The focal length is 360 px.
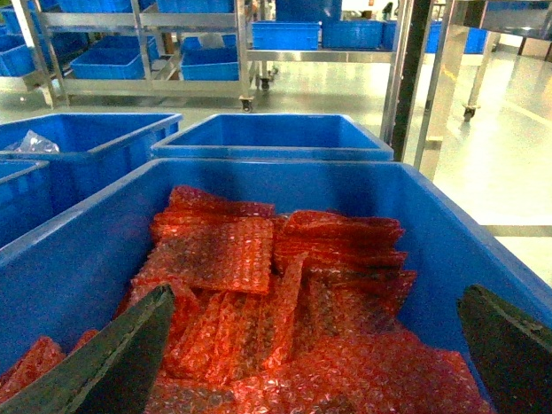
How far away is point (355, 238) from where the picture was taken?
1.320 ft

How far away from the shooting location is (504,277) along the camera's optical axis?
0.220m

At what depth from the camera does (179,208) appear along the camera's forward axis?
44.9 cm

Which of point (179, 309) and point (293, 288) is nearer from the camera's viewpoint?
point (179, 309)

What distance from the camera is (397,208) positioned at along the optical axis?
460 mm

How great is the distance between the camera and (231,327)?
28.8cm

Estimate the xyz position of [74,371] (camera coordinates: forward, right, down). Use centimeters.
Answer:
(6.5, -3.7, 3.1)

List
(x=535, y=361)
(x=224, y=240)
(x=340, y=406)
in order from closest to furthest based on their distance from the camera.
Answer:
1. (x=535, y=361)
2. (x=340, y=406)
3. (x=224, y=240)

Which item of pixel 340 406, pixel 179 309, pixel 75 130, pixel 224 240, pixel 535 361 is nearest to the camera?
pixel 535 361

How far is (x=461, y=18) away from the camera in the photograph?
0.634 metres

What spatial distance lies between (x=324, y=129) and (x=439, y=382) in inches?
30.75

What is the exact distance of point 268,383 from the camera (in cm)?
22.9

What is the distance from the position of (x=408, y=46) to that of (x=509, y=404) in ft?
2.347

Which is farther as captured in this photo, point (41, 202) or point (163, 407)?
point (41, 202)

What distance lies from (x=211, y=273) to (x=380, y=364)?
184mm

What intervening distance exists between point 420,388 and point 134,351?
19.1cm

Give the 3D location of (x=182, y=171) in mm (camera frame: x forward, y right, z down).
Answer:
(489, -127, -48)

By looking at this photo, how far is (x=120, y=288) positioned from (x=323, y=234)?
0.734 ft

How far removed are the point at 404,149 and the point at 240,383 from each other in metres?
0.659

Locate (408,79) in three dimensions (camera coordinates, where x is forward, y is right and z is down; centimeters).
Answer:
(70.1, 26.3, -25.3)

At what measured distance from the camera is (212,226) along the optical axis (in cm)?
41.7

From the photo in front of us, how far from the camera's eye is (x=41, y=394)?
61 millimetres

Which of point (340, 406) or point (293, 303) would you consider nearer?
point (340, 406)
